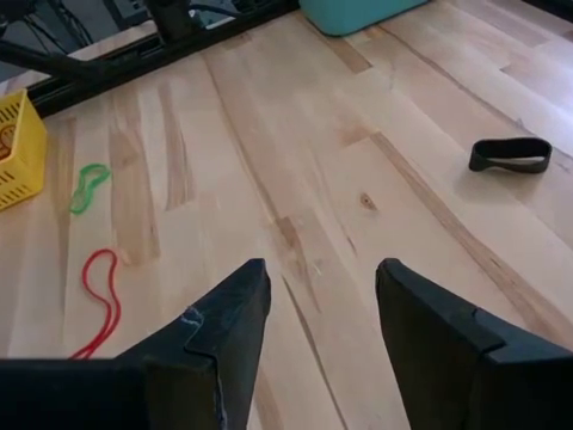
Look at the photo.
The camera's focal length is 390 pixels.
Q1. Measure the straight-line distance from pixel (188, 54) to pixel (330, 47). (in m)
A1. 0.207 metres

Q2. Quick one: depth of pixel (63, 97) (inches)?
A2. 20.8 inches

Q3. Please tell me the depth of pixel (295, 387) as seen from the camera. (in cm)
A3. 23.3 centimetres

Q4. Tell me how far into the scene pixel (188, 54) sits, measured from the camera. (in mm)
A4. 543 millimetres

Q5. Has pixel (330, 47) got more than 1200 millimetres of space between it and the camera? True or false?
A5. false

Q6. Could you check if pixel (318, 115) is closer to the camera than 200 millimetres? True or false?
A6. false

